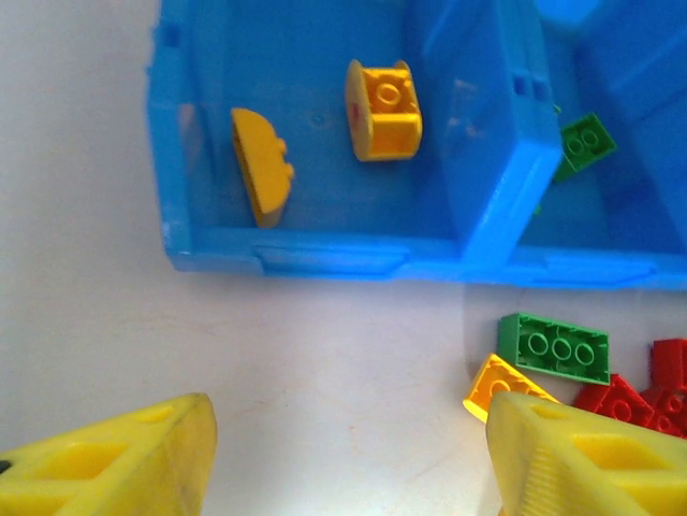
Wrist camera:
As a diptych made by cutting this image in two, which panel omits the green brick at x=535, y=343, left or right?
Left.
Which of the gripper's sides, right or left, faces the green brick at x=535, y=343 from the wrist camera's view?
Right.
